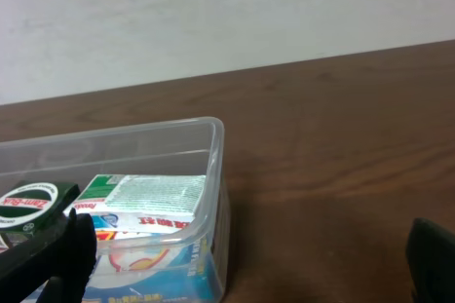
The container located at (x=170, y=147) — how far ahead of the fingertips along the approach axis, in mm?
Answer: About 195 mm
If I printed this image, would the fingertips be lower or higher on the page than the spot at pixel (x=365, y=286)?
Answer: Higher
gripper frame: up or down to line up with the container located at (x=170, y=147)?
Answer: Down
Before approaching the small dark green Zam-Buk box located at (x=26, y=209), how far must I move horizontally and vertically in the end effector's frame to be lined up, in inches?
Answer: 7.9 in left and 4.4 in down
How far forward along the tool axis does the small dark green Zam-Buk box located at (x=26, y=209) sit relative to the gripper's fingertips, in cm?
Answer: About 14.9 cm
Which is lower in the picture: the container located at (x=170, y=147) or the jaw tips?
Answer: The jaw tips
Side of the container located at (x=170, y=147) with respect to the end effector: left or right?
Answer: Left
